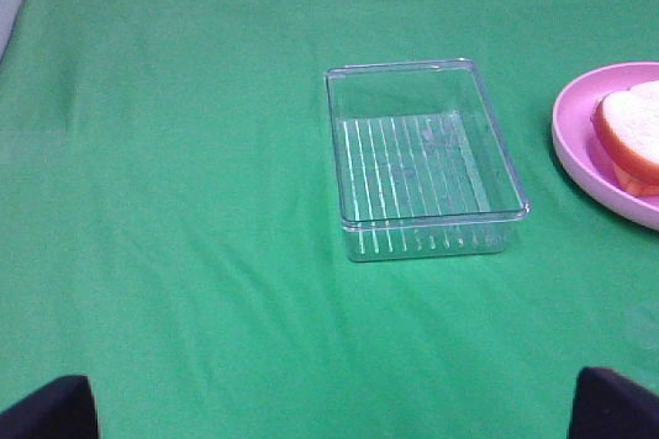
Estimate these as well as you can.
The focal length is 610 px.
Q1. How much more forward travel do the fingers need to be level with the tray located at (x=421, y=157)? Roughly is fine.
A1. Approximately 43 centimeters.

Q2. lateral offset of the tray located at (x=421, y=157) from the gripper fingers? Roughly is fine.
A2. Approximately 8 centimeters right.

